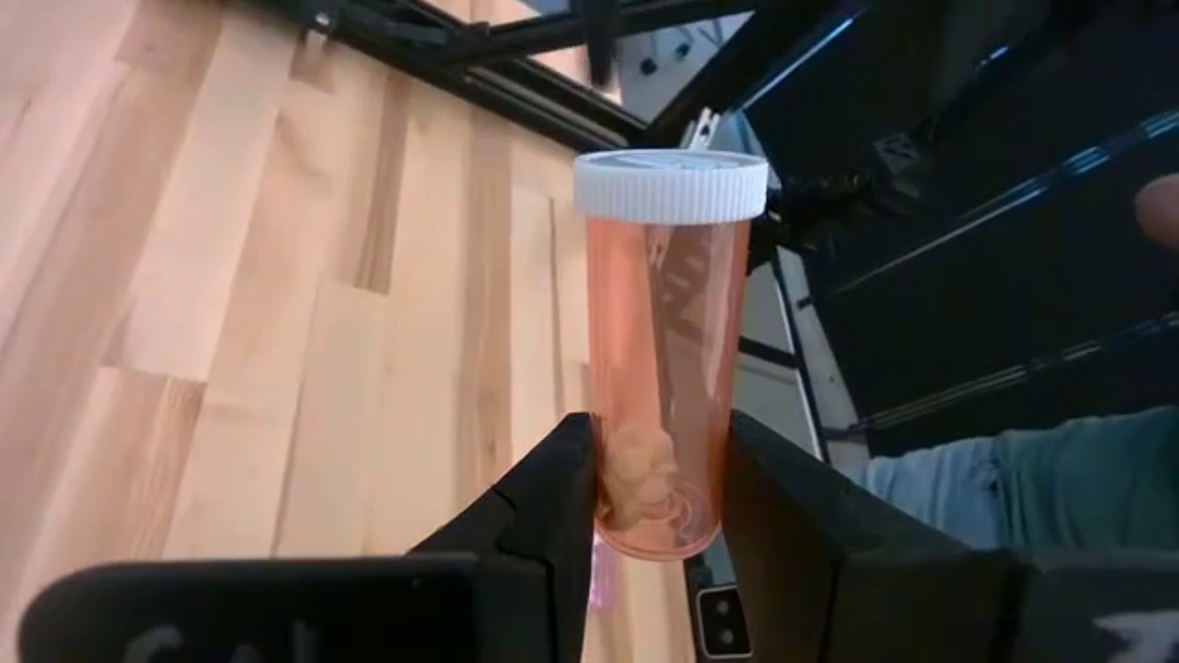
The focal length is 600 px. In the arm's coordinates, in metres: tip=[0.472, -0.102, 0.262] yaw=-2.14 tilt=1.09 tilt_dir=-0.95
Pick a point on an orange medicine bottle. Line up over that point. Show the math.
Orange medicine bottle: at (658, 350)
Spot straight below the gripper: (303, 632)
Error right in the image ≈ -0.020 m, ignoring height (the point only appears right of the landing spot because of the viewpoint)
Error up in the image ≈ -0.002 m
Image right, in the arm's axes = (cos(yaw), sin(yaw)) = (cos(-2.14), sin(-2.14)) = (-0.539, -0.842)
Image up, in the arm's axes = (-sin(yaw), cos(yaw)) = (0.842, -0.539)
Move = error right · image right + error up · image up = -0.020 · (-0.539, -0.842) + (-0.002) · (0.842, -0.539) = (0.009, 0.018) m
Target = tip + move = (0.472, -0.102) + (0.009, 0.018) = (0.481, -0.084) m
Distance to move = √(0.009² + 0.018²) = 0.02012 m
Already lined up (within 0.02 m)? 0.02012 ≥ 0.02, so no
